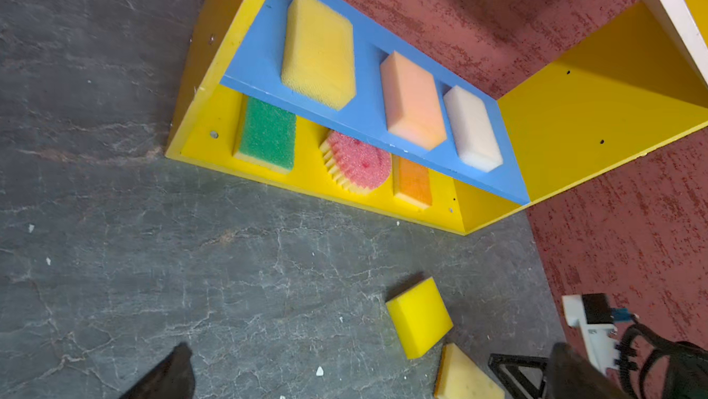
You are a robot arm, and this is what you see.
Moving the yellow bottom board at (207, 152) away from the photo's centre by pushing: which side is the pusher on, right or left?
right
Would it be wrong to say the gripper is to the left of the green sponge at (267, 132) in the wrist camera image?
yes
